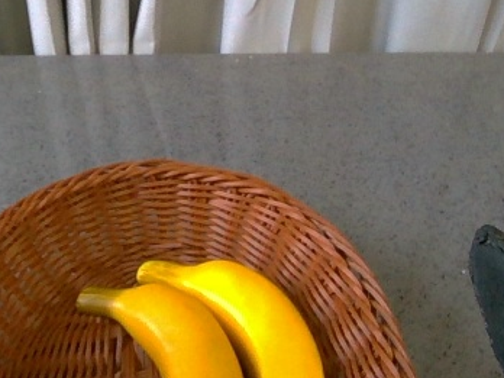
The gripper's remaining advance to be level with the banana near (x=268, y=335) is 11 centimetres.
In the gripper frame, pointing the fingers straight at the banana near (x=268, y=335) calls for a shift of 3 centimetres to the right and 17 centimetres down.
